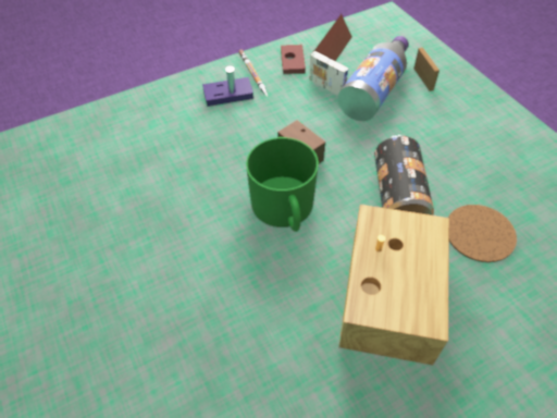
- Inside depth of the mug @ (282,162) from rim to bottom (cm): 7.8 cm
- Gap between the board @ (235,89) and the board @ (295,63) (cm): 6.3 cm
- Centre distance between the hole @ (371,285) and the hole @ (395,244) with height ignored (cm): 6.6 cm
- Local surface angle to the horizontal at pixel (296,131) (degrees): 1 degree
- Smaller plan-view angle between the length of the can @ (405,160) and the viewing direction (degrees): 1 degree
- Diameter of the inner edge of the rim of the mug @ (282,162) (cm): 9.1 cm
